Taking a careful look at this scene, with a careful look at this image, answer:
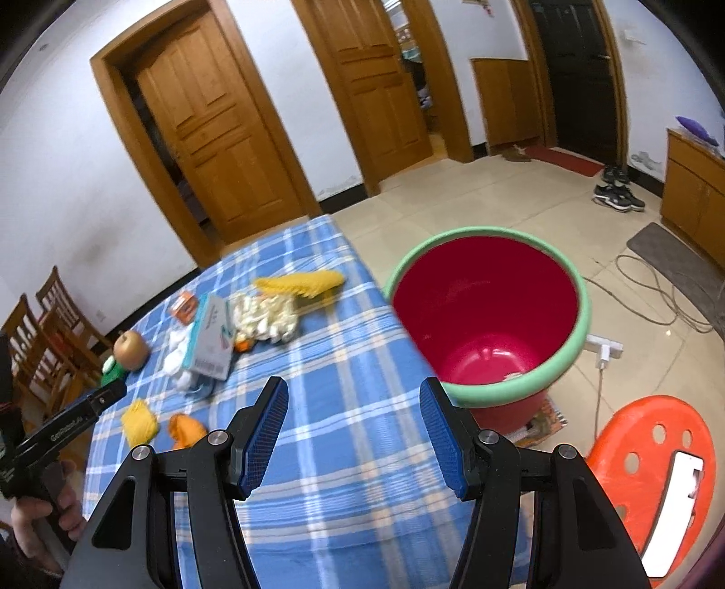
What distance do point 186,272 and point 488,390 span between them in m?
2.12

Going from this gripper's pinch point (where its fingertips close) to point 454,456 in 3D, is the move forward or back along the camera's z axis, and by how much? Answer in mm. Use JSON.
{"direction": "back", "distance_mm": 58}

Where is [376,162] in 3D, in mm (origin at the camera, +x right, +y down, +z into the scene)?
(158, -1174, 2009)

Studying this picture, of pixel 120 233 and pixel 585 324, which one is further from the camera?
pixel 120 233

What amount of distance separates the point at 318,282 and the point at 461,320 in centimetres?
26.9

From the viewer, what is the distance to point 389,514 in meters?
0.15

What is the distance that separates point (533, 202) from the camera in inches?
50.67

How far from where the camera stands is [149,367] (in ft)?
1.19

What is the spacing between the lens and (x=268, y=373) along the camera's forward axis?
0.907 ft

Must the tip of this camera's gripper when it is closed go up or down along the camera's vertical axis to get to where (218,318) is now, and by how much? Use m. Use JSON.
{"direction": "up", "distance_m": 0.027}

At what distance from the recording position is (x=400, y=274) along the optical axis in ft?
1.16

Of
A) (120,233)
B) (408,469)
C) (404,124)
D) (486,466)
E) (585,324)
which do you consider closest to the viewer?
(486,466)

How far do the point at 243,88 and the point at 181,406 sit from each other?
1987 millimetres

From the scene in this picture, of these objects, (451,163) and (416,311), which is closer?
(416,311)

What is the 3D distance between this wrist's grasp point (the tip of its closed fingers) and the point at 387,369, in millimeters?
110

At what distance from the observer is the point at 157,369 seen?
0.35 m

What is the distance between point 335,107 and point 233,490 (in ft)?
6.33

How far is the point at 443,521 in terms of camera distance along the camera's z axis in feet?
0.44

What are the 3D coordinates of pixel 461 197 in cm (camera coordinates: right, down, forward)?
(64.3, -69.0, 154.2)

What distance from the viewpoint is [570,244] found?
0.97m

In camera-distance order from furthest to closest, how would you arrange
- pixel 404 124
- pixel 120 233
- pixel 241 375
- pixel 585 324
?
pixel 404 124
pixel 120 233
pixel 241 375
pixel 585 324

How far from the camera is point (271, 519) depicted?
0.16 metres

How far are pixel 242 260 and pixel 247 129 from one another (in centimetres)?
166.8

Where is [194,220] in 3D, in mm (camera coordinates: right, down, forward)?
(-1212, -668, 1772)

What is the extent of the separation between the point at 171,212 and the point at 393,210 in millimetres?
1484

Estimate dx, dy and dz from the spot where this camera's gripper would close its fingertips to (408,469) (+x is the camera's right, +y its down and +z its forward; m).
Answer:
(0.035, 0.074, 0.040)

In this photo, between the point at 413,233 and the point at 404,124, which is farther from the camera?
the point at 404,124
